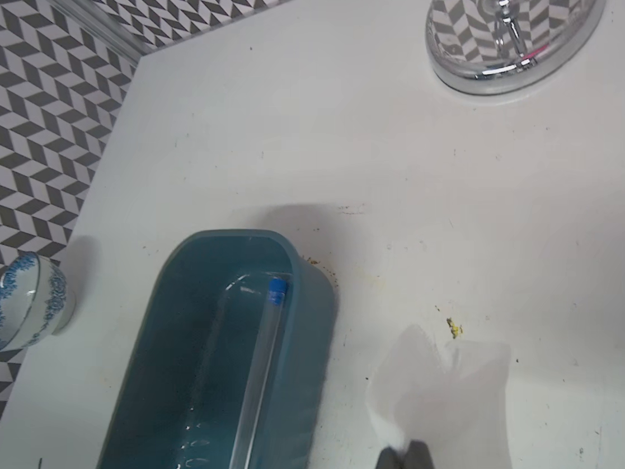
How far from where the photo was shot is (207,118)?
539mm

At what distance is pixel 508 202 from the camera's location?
25.5cm

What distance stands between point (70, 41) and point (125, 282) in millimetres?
404

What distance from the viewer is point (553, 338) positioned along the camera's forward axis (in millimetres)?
209

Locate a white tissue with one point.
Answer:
[455,394]

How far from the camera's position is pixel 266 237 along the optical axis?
0.972 ft

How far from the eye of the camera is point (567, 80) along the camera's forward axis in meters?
0.260

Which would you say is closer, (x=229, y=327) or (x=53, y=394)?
(x=229, y=327)

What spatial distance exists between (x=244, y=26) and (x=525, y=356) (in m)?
0.552

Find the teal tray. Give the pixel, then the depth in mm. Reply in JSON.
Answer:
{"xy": [141, 365], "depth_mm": 332}

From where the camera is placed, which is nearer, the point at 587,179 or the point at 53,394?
the point at 587,179

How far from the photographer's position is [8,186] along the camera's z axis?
2.024 ft

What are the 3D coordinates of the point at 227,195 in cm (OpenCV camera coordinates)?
(-9.1, -3.9, 45.0)

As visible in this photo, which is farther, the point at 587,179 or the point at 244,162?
the point at 244,162

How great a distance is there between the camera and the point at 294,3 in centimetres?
52.7

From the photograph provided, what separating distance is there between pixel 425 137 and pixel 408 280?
12.1 centimetres

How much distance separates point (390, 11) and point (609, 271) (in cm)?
33.5

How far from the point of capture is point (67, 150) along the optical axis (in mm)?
670

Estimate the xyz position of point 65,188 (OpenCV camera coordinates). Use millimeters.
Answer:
(-377, -64, 666)
